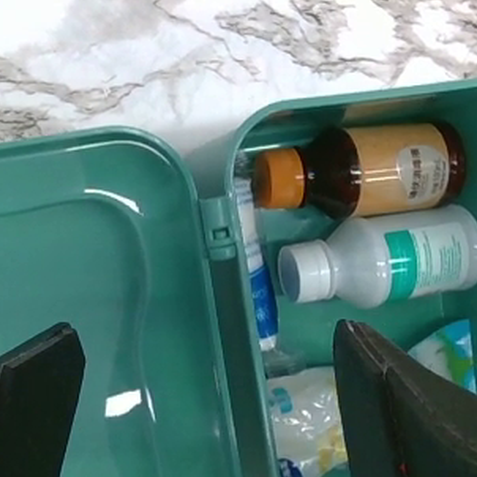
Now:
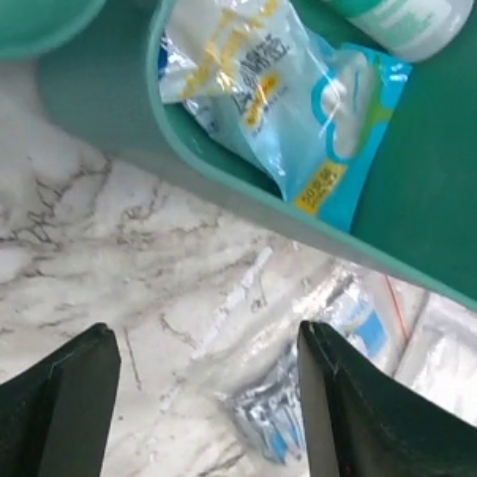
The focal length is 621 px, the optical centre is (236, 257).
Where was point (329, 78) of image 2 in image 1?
out of view
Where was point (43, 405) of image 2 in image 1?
on the gripper
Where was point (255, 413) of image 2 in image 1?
out of view
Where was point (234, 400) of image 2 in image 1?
out of view
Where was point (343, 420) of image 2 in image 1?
on the gripper
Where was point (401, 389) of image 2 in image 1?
on the gripper
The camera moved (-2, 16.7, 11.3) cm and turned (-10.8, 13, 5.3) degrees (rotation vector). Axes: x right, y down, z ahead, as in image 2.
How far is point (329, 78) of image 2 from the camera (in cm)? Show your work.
In image 1: out of view, so can't triangulate
Depth ≈ 24.7 cm
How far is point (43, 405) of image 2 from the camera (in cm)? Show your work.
In image 1: it moves with the camera, so can't triangulate
Depth ≈ 9.4 cm
